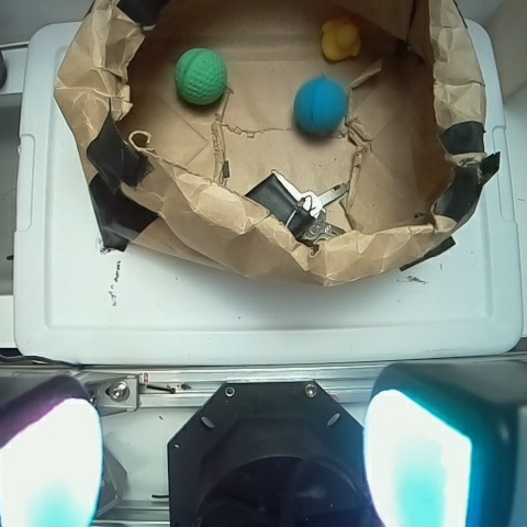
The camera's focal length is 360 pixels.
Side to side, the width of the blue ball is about 1.6 in.
